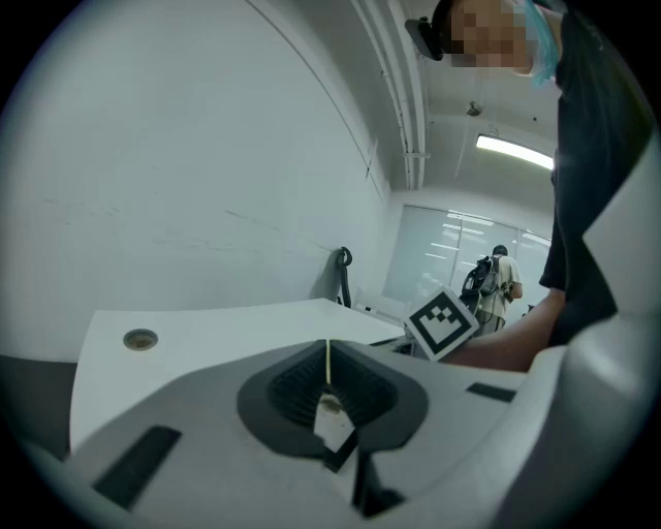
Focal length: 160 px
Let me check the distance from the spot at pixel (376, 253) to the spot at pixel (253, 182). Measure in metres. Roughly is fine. 2.2
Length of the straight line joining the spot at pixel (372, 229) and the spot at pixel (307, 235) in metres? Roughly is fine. 1.3
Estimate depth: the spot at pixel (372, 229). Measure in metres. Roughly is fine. 2.1
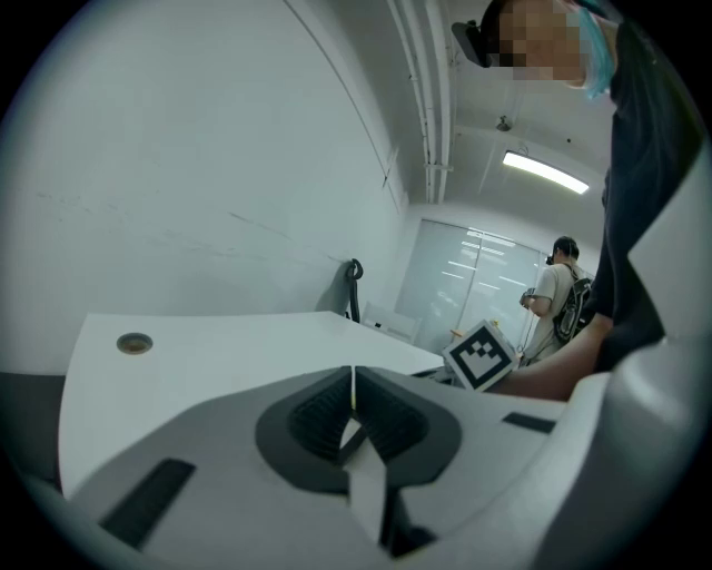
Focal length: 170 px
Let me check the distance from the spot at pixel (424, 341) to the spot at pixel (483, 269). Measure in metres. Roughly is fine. 1.5
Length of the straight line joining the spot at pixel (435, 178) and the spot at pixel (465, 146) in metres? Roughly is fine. 0.8
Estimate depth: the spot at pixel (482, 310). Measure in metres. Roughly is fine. 2.2
